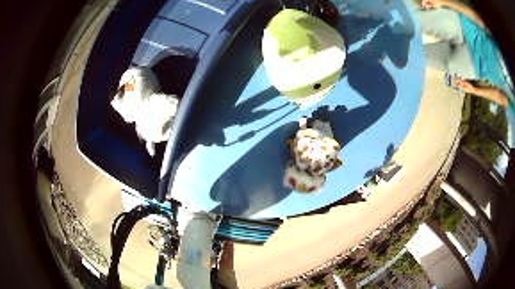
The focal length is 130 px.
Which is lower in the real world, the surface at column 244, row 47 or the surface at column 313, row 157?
surface at column 244, row 47
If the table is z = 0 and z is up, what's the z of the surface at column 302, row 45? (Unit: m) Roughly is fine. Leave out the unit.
0.10
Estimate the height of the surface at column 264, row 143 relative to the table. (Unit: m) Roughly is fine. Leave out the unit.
0.00
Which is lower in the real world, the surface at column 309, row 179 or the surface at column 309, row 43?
surface at column 309, row 179
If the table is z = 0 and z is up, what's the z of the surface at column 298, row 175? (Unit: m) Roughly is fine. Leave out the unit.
0.06
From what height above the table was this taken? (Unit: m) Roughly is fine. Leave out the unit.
0.25
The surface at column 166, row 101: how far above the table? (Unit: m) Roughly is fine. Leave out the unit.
0.08
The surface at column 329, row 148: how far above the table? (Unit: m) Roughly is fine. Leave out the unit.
0.08
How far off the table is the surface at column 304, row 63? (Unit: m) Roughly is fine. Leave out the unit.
0.10
